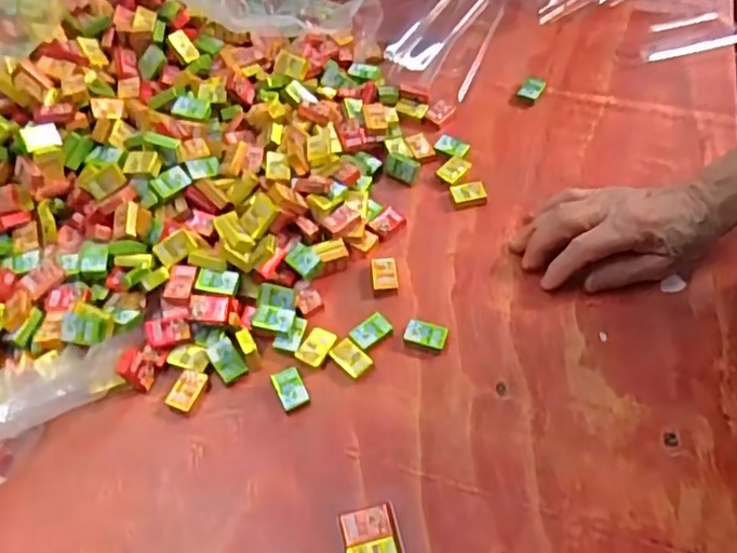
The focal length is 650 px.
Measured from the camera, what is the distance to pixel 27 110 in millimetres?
468

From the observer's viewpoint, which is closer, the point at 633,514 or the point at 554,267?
the point at 633,514

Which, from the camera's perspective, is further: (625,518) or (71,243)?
(71,243)

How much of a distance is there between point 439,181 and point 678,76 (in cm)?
26.0

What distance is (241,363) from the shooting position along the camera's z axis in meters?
0.406

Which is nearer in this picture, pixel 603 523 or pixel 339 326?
pixel 603 523

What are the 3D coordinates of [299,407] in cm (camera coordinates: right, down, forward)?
(-4.2, 8.0, 39.5)

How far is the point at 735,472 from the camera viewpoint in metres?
0.376

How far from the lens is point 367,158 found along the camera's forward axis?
509 mm

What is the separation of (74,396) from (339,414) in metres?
0.152

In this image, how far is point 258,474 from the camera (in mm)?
377

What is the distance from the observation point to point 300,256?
433mm

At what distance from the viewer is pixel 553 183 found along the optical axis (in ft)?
1.652

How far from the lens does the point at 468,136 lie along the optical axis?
0.529 metres

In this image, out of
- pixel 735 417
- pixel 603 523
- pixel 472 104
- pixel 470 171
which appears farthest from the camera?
pixel 472 104

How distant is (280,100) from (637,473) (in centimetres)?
36.3

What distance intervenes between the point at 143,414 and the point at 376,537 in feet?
0.521

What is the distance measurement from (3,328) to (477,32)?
1.524 ft

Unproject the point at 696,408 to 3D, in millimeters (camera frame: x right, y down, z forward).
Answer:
(199, 80, 396)

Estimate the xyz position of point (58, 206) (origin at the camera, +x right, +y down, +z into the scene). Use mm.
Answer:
(-220, -49, 463)

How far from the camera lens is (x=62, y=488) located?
369mm

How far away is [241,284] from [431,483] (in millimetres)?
177

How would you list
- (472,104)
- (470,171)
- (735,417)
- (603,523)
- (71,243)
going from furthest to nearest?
(472,104), (470,171), (71,243), (735,417), (603,523)
